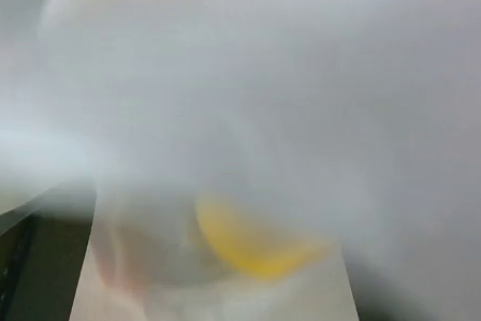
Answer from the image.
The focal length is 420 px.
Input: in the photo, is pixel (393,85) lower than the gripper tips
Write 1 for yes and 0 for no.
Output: 0
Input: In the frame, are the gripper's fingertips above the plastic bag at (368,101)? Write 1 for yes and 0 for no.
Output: 0
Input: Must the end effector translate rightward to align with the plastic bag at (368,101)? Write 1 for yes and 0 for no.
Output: 1
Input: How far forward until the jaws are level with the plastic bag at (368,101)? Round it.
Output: Approx. 0.07 meters
